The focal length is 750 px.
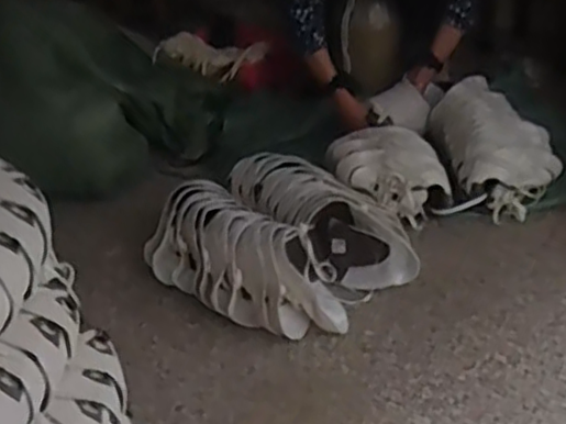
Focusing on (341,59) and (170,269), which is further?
(341,59)

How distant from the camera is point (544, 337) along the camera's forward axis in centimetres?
124.7

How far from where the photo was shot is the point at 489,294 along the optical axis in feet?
4.446

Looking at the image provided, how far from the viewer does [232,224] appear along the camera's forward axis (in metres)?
1.358

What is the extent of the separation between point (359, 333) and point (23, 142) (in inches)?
35.13

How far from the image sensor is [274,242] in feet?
4.323

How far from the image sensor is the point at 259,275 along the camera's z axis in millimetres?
1306

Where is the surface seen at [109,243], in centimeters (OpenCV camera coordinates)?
(-36.1, 6.5, 155.7)

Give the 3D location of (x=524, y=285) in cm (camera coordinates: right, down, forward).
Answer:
(44.7, 13.5, 138.2)

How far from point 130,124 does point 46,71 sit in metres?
0.220

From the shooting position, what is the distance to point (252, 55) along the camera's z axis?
2210 millimetres

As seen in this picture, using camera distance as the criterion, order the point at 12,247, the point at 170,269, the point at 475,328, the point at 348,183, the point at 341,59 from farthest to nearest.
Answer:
the point at 341,59 → the point at 348,183 → the point at 170,269 → the point at 475,328 → the point at 12,247

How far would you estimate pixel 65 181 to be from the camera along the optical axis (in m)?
1.680

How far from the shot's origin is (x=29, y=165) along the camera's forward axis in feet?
5.494

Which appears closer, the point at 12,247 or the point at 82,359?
the point at 12,247

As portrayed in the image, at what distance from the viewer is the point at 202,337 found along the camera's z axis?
1.306 m

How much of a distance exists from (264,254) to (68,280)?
383 mm

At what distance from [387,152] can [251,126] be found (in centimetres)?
58.8

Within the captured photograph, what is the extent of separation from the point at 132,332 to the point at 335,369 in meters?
0.372

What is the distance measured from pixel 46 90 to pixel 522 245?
1.081 m

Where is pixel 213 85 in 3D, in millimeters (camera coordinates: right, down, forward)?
(-201, -368, 2170)

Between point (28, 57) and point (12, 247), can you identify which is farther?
point (28, 57)

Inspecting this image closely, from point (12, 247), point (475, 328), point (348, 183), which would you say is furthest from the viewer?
point (348, 183)
